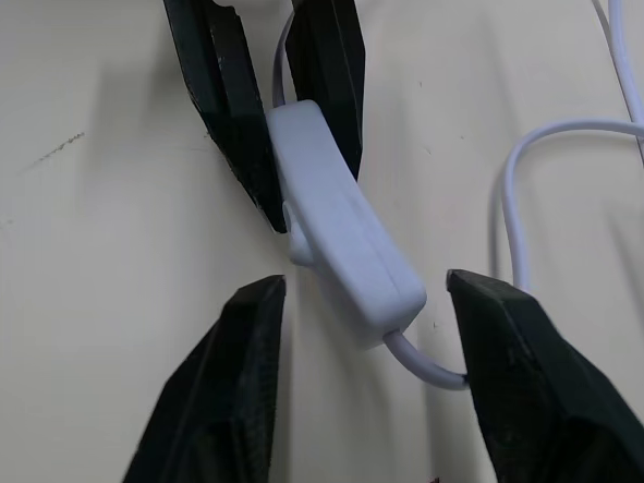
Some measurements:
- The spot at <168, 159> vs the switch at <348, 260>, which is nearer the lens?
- the switch at <348, 260>
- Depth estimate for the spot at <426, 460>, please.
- about 12.4 cm
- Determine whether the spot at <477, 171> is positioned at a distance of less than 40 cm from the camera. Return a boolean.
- true
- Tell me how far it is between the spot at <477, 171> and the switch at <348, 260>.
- about 10.3 cm
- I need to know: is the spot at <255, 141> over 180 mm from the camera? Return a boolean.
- false
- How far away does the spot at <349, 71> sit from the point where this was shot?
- about 10.7 cm
